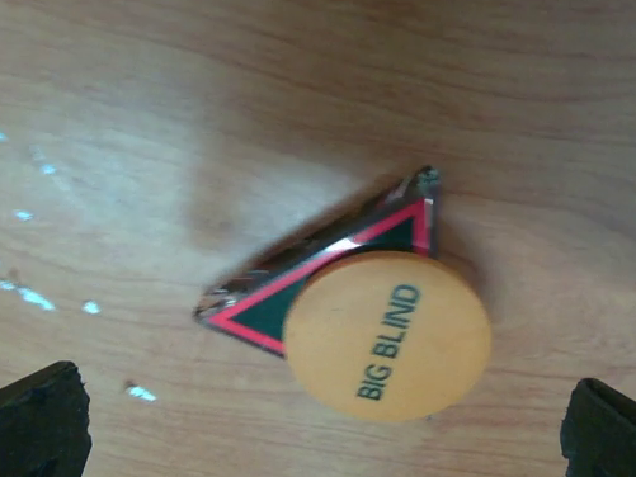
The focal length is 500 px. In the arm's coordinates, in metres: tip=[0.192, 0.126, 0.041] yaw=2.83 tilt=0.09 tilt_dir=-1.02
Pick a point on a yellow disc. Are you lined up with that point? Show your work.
Yellow disc: pixel (387, 331)
Going straight down, the gripper lands at: (337, 326)
Error right in the image ≈ 0.011 m
Error up in the image ≈ -0.002 m
Image right, in the arm's axes = (cos(yaw), sin(yaw)) = (cos(2.83), sin(2.83)) = (-0.952, 0.307)
Image up, in the arm's axes = (-sin(yaw), cos(yaw)) = (-0.307, -0.952)
Move = error right × image right + error up × image up = 0.011 × (-0.952, 0.307) + (-0.002) × (-0.307, -0.952) = (-0.010, 0.005) m
Goal = tip + move = (0.192, 0.126) + (-0.010, 0.005) = (0.182, 0.131) m
Length of the move = √((-0.010)² + 0.005²) = 0.011 m
Lined up (within 0.02 m)? 0.011 < 0.02, so yes
